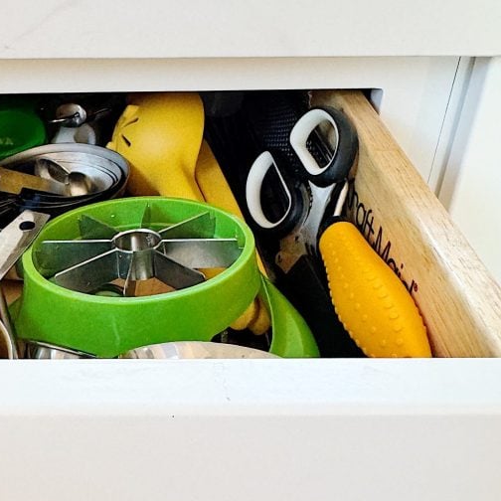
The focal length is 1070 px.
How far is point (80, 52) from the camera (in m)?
0.564
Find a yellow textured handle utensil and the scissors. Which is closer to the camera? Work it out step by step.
Yellow textured handle utensil: pixel (371, 297), depth ≈ 51.1 cm
Scissors: pixel (305, 214), depth ≈ 59.7 cm
Depths: 51.1 < 59.7
Closer: yellow textured handle utensil
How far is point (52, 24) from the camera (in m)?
0.557
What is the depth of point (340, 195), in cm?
58.0
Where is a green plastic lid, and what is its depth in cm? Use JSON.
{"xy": [1, 131], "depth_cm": 70.5}
